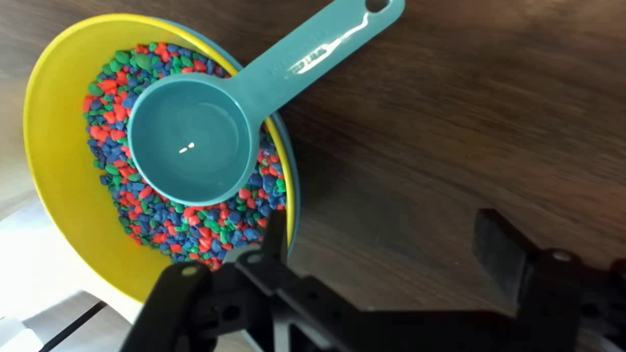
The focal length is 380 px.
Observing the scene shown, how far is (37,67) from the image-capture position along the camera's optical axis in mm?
199

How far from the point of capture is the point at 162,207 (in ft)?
0.793

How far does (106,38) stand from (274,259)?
159mm

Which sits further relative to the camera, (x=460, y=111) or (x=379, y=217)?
(x=379, y=217)

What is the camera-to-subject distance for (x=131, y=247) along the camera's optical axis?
259 mm

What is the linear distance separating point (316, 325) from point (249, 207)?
0.148 metres

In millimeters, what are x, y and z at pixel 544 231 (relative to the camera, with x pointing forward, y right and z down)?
(218, 134, 32)

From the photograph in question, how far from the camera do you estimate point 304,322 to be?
8.6cm

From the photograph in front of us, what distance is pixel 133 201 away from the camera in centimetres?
24.9

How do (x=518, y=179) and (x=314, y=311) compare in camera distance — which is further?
(x=518, y=179)

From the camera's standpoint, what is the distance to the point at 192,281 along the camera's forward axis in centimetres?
10.2

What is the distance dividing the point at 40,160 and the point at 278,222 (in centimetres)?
17.9

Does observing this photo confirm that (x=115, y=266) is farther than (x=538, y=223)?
Yes

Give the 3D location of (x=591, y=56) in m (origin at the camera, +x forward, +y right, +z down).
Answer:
(0.185, 0.137, -0.059)

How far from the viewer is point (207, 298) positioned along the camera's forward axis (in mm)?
108

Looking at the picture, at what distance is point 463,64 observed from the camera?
0.204m

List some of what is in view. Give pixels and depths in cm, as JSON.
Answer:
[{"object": "yellow inner bowl", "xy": [66, 158], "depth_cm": 24.1}, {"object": "teal scoop", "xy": [192, 138], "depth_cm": 18.4}]

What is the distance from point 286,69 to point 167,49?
0.258 feet
